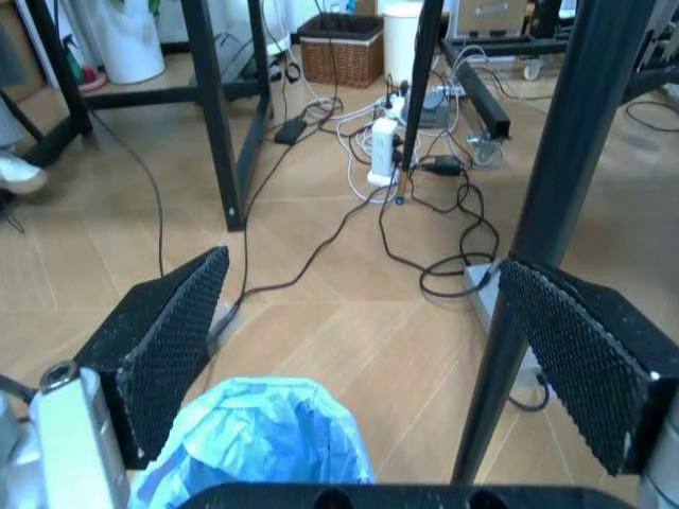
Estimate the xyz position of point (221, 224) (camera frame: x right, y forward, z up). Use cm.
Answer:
(-37.6, 112.0, 8.6)

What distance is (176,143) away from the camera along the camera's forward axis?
59.83 inches

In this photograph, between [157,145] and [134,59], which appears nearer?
[157,145]

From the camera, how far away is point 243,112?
66.66 inches

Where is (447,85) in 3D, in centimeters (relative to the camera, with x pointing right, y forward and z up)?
(54.3, 168.9, 64.3)

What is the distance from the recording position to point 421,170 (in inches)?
50.09

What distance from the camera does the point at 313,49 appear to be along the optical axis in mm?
1819

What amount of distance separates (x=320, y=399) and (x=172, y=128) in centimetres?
154.7

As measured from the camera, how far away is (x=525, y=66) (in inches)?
70.91

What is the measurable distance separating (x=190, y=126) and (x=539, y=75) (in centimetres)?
180.0

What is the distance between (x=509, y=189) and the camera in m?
1.16

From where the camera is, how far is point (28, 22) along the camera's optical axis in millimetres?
2072

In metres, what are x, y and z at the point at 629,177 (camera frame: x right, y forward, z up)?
(1.005, 1.172, 0.212)

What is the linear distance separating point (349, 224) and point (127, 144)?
1.13m

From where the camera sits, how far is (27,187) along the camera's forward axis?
1182 mm

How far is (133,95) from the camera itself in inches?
61.45

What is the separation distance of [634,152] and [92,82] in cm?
275.3

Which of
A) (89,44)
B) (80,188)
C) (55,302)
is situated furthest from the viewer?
(89,44)

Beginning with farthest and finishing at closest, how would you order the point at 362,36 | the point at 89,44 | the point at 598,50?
the point at 89,44, the point at 362,36, the point at 598,50

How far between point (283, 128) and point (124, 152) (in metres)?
0.70

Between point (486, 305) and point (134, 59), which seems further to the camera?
point (134, 59)

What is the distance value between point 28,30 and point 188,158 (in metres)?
1.62

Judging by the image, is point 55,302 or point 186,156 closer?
point 55,302
